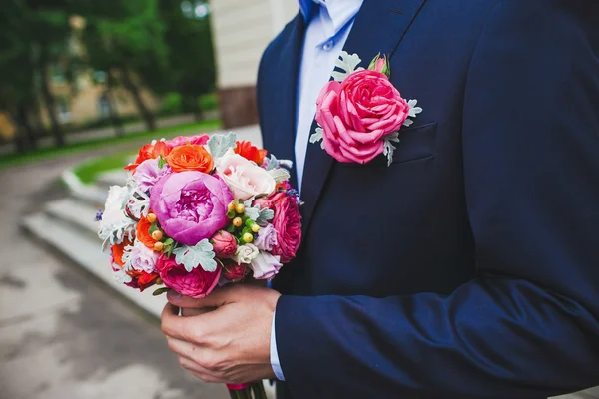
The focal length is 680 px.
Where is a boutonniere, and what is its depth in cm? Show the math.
Location: (361, 112)
Endpoints: (352, 162), (376, 56)
Size in pixels = sqrt((376 - 352)^2 + (162 - 56)^2) = 109 px
Actual size ≈ 10.2 cm
Depth = focal length * actual size / size in pixels = 680 * 10.2 / 109 = 63.6 cm
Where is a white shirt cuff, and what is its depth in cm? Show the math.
Location: (275, 354)
Endpoints: (273, 313), (279, 380)
Size in pixels = sqrt((279 - 273)^2 + (380 - 313)^2) = 67 px
Actual size ≈ 6.6 cm
Depth = focal length * actual size / size in pixels = 680 * 6.6 / 67 = 67.0 cm
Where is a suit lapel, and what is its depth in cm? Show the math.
Location: (285, 91)
Endpoints: (291, 183), (299, 13)
Size in pixels = sqrt((299 - 291)^2 + (183 - 13)^2) = 170 px
Actual size ≈ 20.2 cm
Depth = focal length * actual size / size in pixels = 680 * 20.2 / 170 = 80.8 cm
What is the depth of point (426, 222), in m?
0.649
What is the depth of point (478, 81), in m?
0.594
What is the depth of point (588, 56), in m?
0.571
